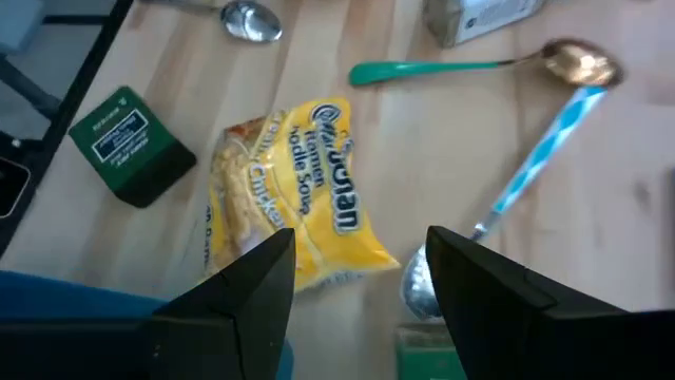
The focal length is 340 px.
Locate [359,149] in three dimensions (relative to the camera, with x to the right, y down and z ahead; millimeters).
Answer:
(17, -29, 256)

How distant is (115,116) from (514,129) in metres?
0.298

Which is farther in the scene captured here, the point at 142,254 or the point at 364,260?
the point at 142,254

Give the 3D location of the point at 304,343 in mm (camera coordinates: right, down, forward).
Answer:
(-20, 98, 215)

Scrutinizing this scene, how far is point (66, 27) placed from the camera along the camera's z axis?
14.19 inches

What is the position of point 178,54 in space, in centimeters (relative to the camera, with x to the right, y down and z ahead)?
(-14.9, -12.6, 32.2)

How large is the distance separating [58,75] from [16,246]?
0.168 meters

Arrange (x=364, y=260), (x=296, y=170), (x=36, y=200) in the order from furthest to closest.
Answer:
(x=36, y=200), (x=296, y=170), (x=364, y=260)

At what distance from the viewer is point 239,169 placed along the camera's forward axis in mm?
213

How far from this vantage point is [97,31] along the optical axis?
1.149 ft

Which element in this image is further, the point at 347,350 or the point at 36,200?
the point at 36,200

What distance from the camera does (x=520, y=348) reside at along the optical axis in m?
0.062

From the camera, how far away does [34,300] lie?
0.621 ft

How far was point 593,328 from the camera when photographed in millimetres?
46

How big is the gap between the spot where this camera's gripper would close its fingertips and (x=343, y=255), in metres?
0.080

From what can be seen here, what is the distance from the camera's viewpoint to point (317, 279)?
19.2cm

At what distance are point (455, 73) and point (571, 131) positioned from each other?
9.2 centimetres

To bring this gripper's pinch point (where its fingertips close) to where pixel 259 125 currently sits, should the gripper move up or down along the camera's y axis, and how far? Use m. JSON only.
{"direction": "up", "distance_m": 0.060}

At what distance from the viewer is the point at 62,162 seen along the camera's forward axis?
29.8 centimetres

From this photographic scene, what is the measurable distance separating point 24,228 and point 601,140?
1.463ft

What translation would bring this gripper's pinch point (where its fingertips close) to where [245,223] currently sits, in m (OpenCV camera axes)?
(-0.064, 0.002, 0.092)

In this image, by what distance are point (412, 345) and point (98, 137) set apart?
0.262 m

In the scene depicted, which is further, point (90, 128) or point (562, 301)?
point (90, 128)

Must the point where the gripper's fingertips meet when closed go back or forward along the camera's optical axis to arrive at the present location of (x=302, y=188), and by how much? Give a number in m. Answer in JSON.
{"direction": "forward", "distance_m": 0.093}

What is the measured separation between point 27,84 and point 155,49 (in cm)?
13.2

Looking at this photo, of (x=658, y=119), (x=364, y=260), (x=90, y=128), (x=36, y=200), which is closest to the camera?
(x=364, y=260)

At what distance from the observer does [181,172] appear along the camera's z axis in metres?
0.267
